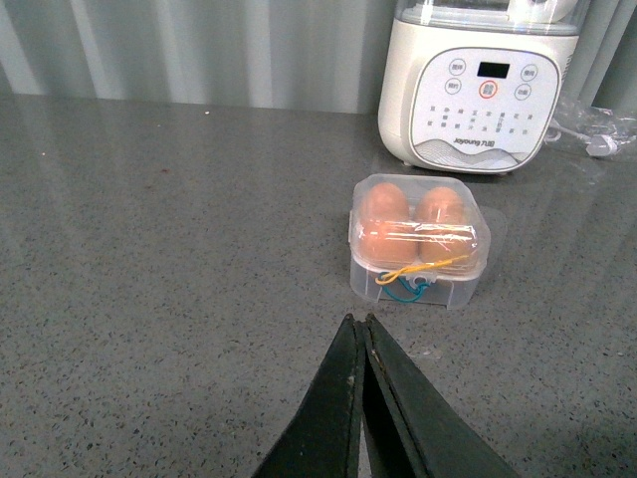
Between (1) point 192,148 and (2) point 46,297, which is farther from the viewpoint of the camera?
(1) point 192,148

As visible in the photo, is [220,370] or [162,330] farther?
[162,330]

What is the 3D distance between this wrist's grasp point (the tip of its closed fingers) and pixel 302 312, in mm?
187

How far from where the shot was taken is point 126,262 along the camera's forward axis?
32.5 cm

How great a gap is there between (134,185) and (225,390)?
0.299 metres

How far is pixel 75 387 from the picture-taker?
22.7cm

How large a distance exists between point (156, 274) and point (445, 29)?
0.367 meters

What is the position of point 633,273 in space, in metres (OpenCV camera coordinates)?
(0.280, 0.025, 0.349)

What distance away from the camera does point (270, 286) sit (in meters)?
0.308

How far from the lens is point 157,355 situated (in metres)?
0.248

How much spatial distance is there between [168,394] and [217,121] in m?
0.514

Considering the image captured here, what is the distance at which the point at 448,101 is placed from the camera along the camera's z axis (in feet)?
1.404

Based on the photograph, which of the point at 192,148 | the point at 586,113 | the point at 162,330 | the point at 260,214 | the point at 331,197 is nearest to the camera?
the point at 162,330

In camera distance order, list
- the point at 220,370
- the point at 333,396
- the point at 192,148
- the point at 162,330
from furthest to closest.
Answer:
the point at 192,148
the point at 162,330
the point at 220,370
the point at 333,396

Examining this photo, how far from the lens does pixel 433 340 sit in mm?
271

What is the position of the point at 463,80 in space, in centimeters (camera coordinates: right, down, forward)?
(15.2, -17.3, 41.5)

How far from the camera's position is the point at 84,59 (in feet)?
2.239

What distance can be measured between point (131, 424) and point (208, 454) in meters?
0.047

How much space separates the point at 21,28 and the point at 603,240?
89.9 cm

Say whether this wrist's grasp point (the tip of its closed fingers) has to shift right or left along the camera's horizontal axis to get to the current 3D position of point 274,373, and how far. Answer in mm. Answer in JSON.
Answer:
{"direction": "left", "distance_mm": 36}

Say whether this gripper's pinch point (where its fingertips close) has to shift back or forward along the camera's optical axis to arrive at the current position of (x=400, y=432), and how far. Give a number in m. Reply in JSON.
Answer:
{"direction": "back", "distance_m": 0.039}

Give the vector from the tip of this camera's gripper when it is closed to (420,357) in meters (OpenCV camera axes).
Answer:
(0.058, 0.052, 0.156)

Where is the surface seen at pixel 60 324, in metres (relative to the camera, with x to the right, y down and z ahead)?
(-0.174, 0.054, 0.266)

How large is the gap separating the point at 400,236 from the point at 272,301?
104mm

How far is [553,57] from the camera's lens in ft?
1.312

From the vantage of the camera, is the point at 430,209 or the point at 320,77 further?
the point at 320,77

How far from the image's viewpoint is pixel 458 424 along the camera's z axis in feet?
0.211
